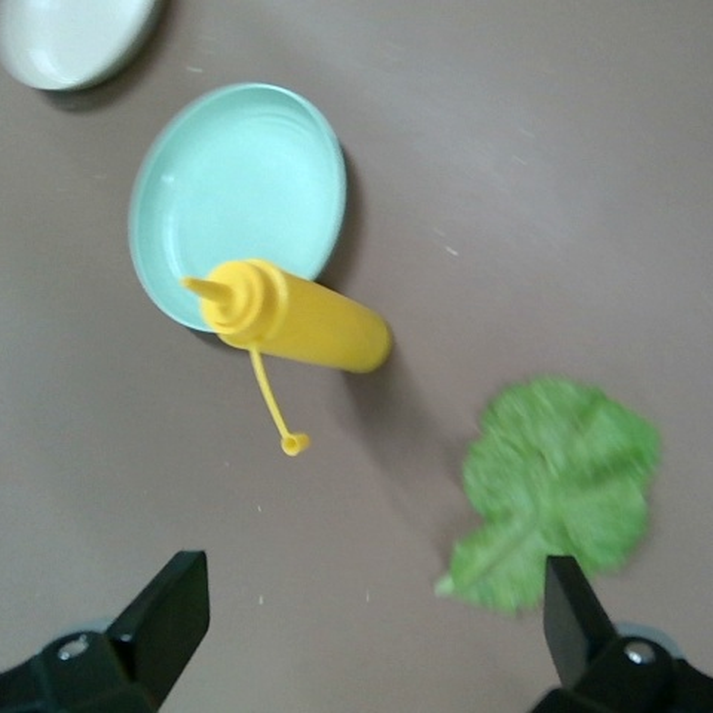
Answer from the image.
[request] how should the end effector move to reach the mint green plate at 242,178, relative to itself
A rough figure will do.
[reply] left 13 cm, up 17 cm, forward 32 cm
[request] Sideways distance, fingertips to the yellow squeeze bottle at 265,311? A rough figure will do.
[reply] left 6 cm
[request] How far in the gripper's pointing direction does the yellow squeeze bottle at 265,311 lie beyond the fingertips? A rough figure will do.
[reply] 13 cm
